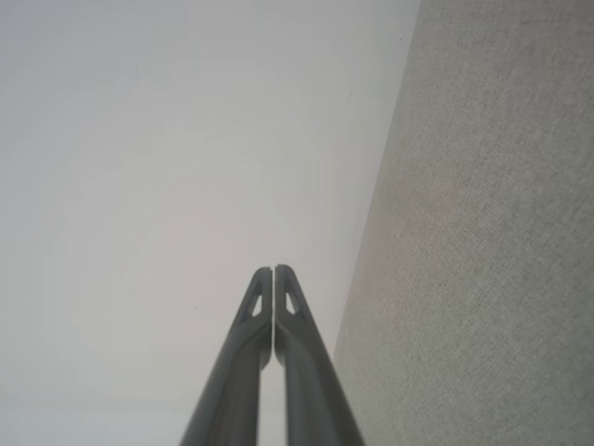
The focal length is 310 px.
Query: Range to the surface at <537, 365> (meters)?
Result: Its depth is about 0.156 meters.
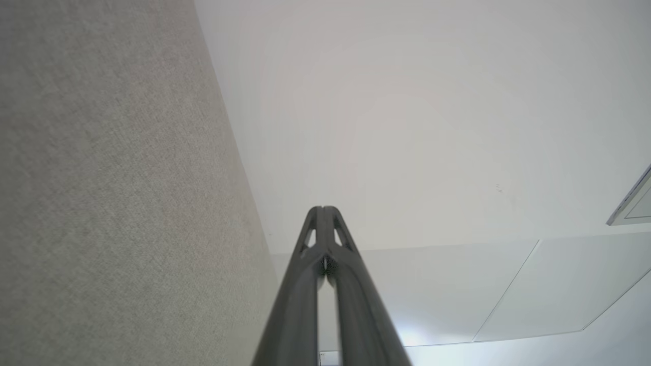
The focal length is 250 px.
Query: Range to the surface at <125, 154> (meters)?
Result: Its depth is about 0.165 meters.
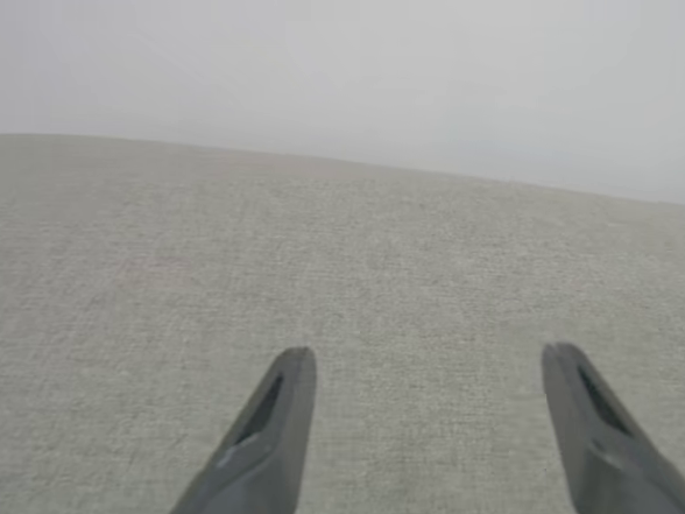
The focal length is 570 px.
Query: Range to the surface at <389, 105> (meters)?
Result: Its depth is about 0.510 meters.
